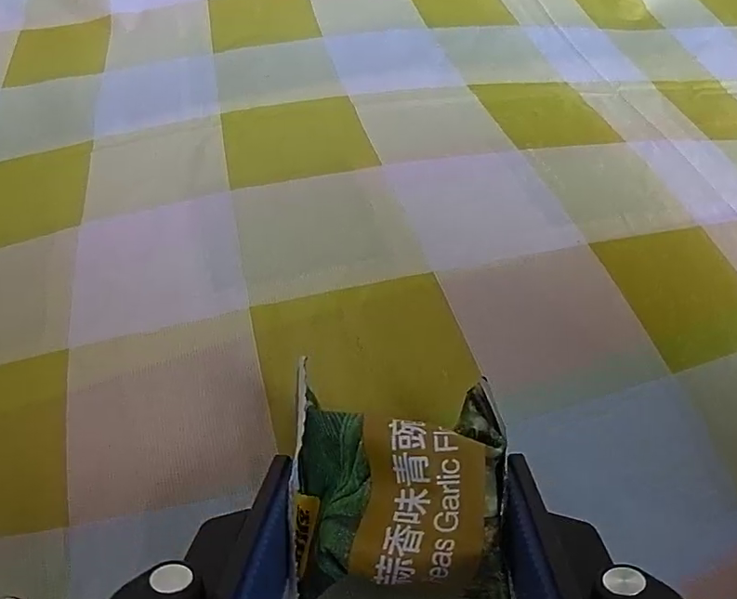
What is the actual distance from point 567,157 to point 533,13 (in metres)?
0.141

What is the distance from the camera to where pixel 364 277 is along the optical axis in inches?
6.83

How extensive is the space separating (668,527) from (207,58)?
0.273 metres

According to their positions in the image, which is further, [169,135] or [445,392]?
[169,135]

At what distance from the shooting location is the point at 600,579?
74 millimetres

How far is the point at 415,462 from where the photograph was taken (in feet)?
0.350

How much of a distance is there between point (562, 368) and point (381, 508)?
0.248ft

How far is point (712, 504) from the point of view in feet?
0.410

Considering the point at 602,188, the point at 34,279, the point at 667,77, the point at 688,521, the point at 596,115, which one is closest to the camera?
the point at 688,521

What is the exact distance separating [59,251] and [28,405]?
0.202 feet

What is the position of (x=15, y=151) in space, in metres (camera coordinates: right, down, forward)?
(-0.157, -0.067, 0.213)

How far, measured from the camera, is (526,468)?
107 millimetres

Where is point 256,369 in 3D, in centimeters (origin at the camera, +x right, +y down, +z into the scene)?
(-3.0, 1.8, 15.1)

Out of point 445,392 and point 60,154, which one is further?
point 60,154

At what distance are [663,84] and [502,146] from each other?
133mm

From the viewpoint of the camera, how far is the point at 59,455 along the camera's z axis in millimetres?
132

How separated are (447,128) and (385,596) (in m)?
0.180

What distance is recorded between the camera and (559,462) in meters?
0.135

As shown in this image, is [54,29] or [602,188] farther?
[54,29]

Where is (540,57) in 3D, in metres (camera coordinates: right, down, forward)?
(0.089, -0.130, 0.276)

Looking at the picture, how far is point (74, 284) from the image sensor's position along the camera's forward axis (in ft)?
0.557

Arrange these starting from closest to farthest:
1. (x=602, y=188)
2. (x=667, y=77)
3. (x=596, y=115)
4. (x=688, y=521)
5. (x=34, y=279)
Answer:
1. (x=688, y=521)
2. (x=34, y=279)
3. (x=602, y=188)
4. (x=596, y=115)
5. (x=667, y=77)

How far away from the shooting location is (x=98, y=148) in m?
0.216
